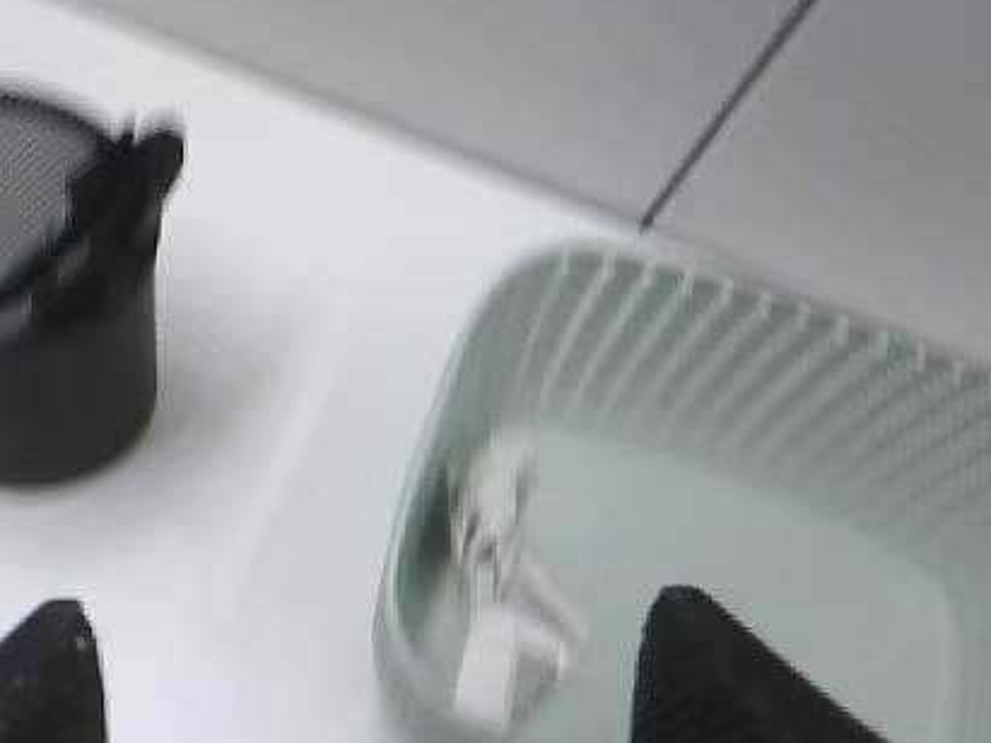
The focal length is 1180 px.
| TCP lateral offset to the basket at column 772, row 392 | right 4.8 inches |
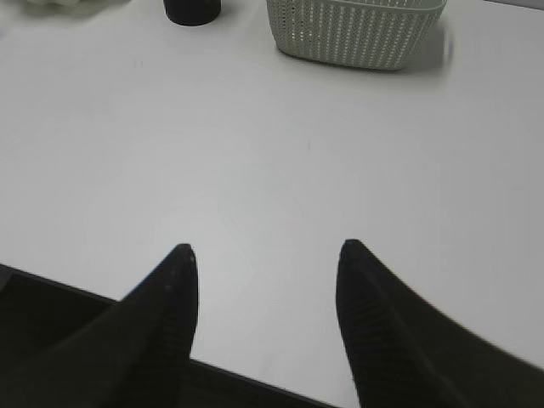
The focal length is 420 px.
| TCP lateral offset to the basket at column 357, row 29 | right 4.1 inches |
